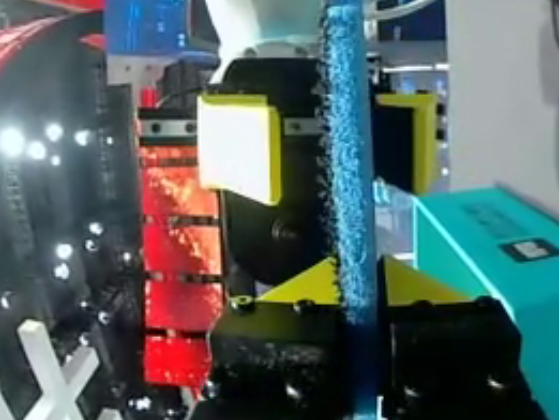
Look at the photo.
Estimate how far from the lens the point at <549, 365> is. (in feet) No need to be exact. 1 foot
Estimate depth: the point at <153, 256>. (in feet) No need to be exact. 21 feet
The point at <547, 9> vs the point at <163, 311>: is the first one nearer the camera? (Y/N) Y
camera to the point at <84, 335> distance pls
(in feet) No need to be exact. 20 feet
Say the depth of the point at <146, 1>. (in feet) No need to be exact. 8 feet
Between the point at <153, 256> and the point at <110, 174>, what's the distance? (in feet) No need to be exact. 4 feet
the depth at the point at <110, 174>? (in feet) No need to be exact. 21 feet
